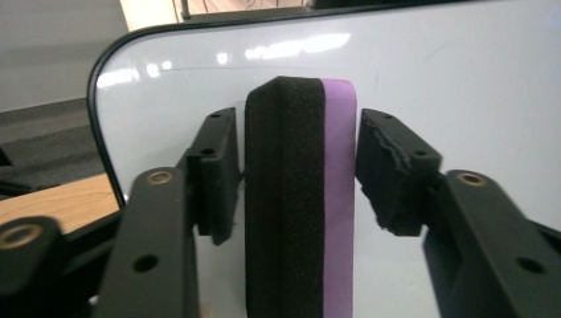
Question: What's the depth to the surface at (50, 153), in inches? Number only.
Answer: 46.0

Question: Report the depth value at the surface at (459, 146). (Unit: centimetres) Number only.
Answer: 19.5

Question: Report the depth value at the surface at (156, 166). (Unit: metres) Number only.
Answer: 0.124

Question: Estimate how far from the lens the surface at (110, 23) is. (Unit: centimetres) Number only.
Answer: 120.4

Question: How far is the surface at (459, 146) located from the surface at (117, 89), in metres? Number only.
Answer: 0.206

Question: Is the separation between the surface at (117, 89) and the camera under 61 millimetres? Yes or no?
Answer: No.

